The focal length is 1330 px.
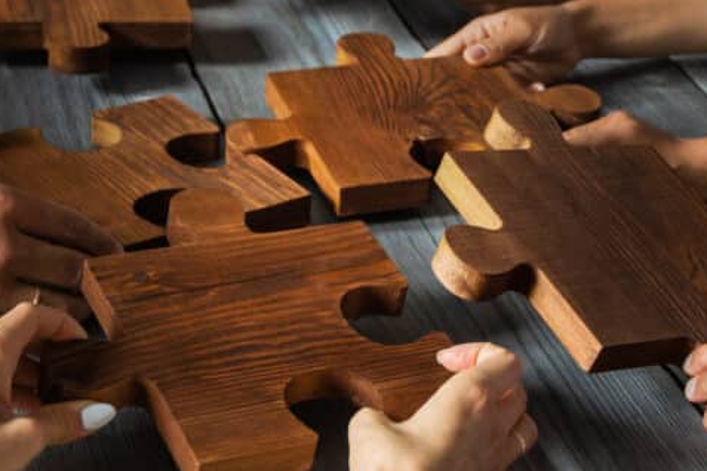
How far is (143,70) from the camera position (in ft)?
5.05

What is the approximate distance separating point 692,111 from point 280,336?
736 millimetres

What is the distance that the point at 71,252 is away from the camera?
1.17 m

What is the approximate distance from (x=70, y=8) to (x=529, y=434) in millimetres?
774

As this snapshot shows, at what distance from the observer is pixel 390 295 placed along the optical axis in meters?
1.16

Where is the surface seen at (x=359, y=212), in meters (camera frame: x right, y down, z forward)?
(0.01, -0.02, 1.33)

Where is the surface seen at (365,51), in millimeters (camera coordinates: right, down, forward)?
(13, -204, 1467)

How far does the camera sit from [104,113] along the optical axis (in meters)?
1.36

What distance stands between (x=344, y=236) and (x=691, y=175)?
1.50 feet

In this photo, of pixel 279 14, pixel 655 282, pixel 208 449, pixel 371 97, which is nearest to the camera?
pixel 208 449

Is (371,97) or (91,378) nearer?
(91,378)

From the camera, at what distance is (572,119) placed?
1.45 m

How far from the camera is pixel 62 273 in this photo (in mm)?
1154

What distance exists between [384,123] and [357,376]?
1.27 feet

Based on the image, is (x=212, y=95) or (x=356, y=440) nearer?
(x=356, y=440)

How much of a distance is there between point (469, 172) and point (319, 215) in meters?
0.17

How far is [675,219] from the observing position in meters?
1.25

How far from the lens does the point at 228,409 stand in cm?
101

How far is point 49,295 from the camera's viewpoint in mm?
1147

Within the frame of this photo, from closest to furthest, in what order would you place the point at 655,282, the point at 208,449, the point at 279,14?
1. the point at 208,449
2. the point at 655,282
3. the point at 279,14

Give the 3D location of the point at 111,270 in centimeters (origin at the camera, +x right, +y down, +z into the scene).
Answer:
(-20, 3, 110)

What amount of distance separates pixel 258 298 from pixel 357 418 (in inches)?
5.6

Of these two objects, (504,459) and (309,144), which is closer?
(504,459)
